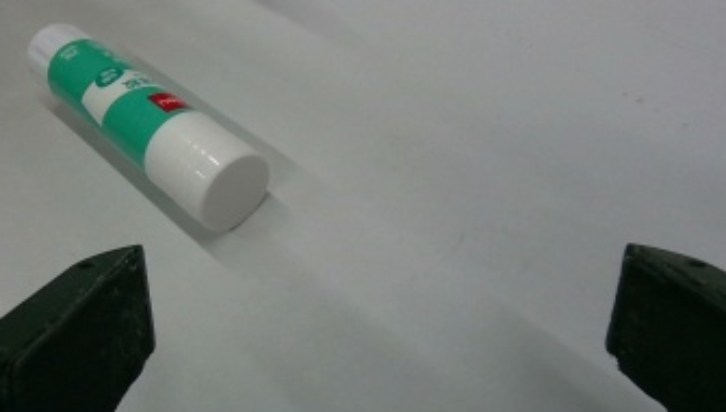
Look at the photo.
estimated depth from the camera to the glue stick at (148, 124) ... 13.2 centimeters
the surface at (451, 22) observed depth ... 18.8 centimeters
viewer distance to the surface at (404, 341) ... 12.1 centimeters
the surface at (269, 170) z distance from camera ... 13.9 centimeters
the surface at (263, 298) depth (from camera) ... 12.9 centimeters
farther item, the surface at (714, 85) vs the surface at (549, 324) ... The surface at (714, 85)
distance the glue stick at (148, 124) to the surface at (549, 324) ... 12.2 centimeters
